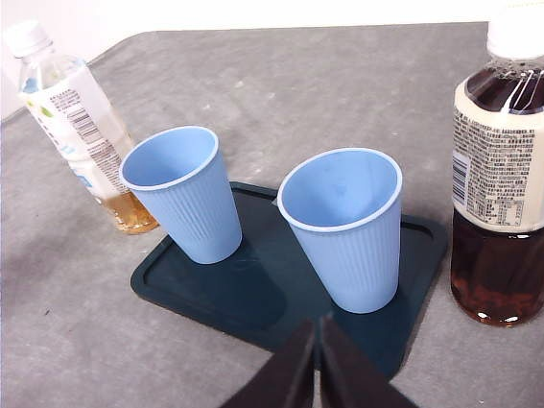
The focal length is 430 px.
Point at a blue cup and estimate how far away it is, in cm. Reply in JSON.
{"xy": [167, 163], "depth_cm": 38.3}
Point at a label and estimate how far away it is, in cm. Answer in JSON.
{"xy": [73, 110], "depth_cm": 35.8}
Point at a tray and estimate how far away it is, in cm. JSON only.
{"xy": [254, 297], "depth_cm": 36.7}
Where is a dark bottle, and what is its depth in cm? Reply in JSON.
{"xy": [521, 109], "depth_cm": 19.4}
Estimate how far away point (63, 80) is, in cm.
34.5
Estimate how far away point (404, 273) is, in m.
0.352
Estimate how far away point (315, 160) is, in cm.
31.1
